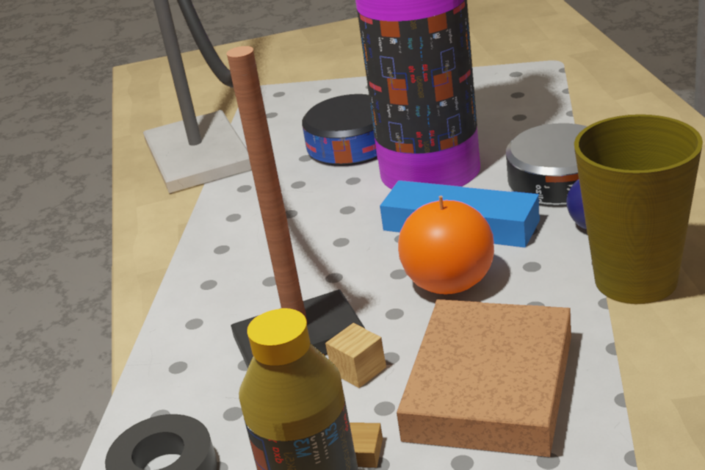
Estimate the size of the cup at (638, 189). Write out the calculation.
Actual span ≈ 12.8 cm
Edges: (638, 114), (638, 303)
Span in pixels = 303 - 114 = 189 px
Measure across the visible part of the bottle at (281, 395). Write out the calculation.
Actual span ≈ 5.3 cm
Edges: (240, 403), (341, 384)
Span in pixels = √((341 - 240)² + (403 - 384)²) = 103 px
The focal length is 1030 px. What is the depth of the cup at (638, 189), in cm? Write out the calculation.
Depth = focal length · actual span / span in pixels = 1030 · 12.8 / 189 = 69.8 cm
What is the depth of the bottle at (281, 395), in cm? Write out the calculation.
Depth = focal length · actual span / span in pixels = 1030 · 5.3 / 103 = 53.0 cm
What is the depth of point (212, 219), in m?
0.88
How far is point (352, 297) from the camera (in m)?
0.76
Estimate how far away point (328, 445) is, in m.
0.53
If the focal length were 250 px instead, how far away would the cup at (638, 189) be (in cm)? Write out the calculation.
Depth = focal length · actual span / span in pixels = 250 · 12.8 / 189 = 16.9 cm
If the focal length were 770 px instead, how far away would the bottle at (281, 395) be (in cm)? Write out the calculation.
Depth = focal length · actual span / span in pixels = 770 · 5.3 / 103 = 39.6 cm
